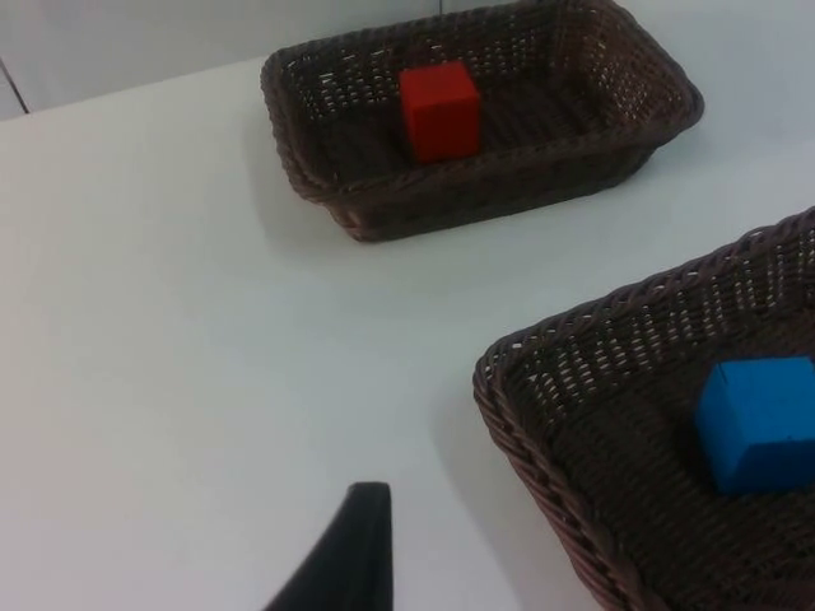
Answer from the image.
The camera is 39.4 cm above the work surface.
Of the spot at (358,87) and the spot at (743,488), the spot at (743,488) is lower.
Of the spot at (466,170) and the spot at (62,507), the spot at (62,507) is lower.
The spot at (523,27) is 5.6 cm above the work surface.
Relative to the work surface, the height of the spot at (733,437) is 5.0 cm.
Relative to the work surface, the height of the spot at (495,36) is 5.4 cm.
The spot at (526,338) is 6.0 cm above the work surface.
